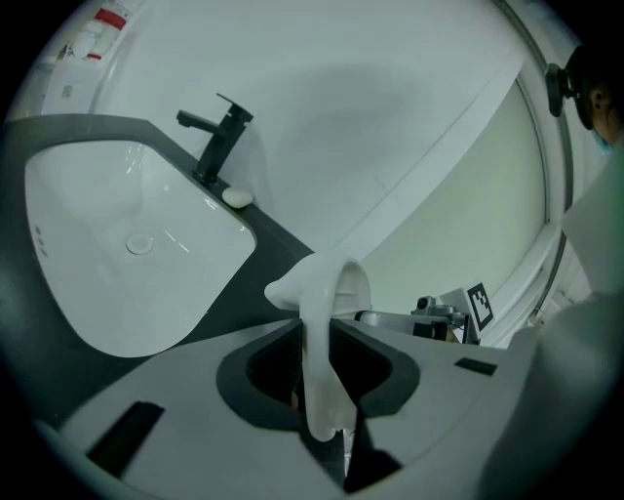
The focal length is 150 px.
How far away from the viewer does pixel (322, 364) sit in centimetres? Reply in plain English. About 10 centimetres.
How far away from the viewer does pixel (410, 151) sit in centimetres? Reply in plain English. About 30 centimetres.
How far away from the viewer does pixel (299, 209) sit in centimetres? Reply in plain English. About 37 centimetres.
